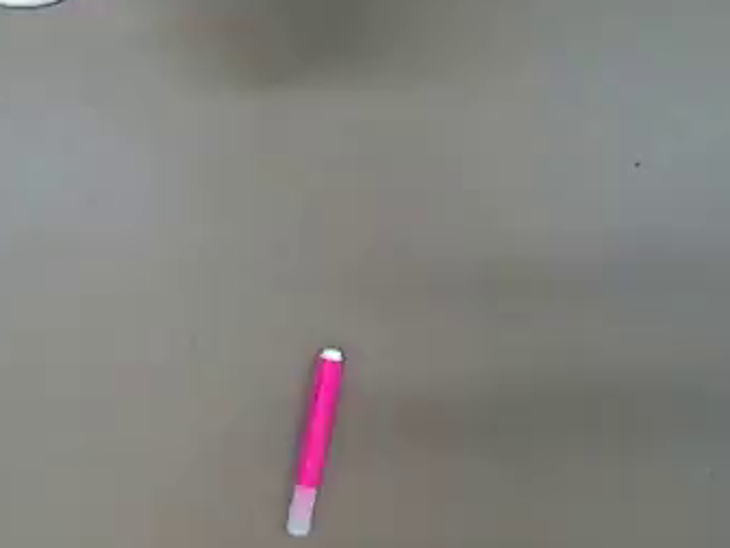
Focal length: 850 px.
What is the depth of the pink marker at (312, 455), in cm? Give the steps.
Physical size ≈ 13.6 cm
Edges: (297, 536), (333, 348)
Apparent size = √((333 - 297)² + (536 - 348)²) = 191 px
Depth = focal length × physical size / apparent size = 850 × 13.6 / 191 = 60.5 cm
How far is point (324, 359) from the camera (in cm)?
57.6
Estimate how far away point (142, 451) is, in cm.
59.2
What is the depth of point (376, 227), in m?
0.572
